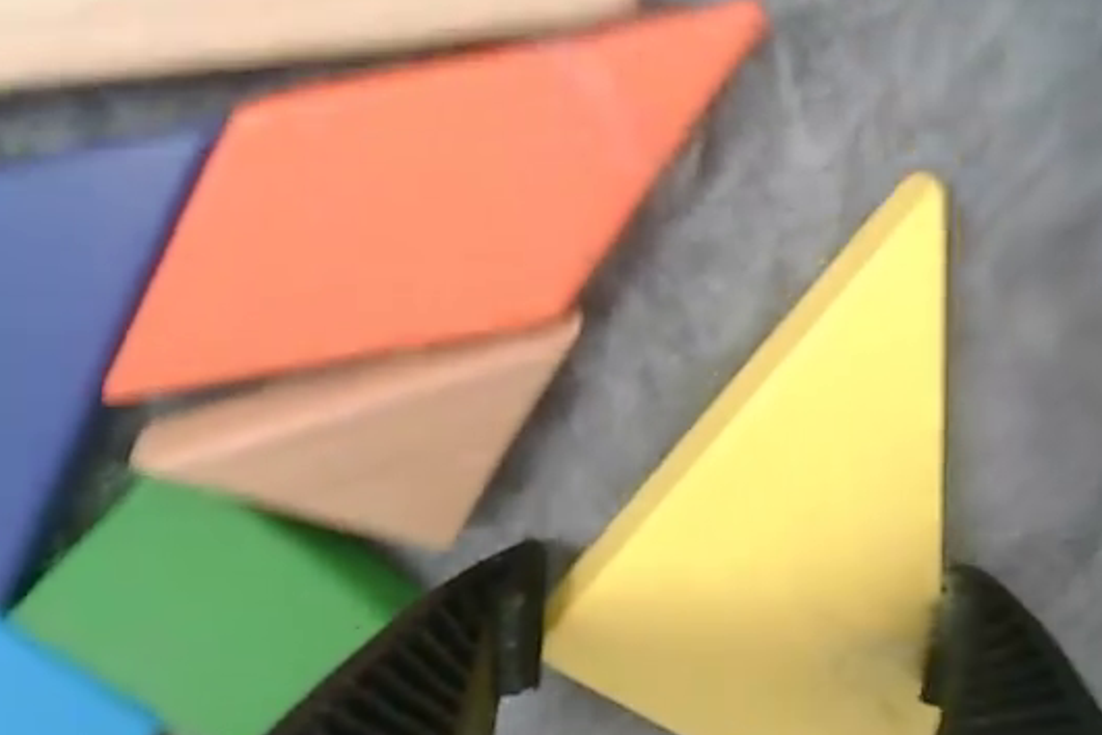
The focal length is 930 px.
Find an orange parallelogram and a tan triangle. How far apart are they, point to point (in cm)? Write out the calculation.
Orange parallelogram: pixel (430, 210), depth ≈ 9.2 cm
Tan triangle: pixel (355, 432), depth ≈ 10.2 cm
Difference across the image ≈ 2.4 cm
Depth difference = 10.2 − 9.2 = 1.0 cm
Distance = √(difference across the image² + depth difference²) = √(2.4² + 1.0²) = 2.6 cm
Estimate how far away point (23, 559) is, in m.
0.112
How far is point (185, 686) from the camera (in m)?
0.119
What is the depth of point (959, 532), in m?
0.115
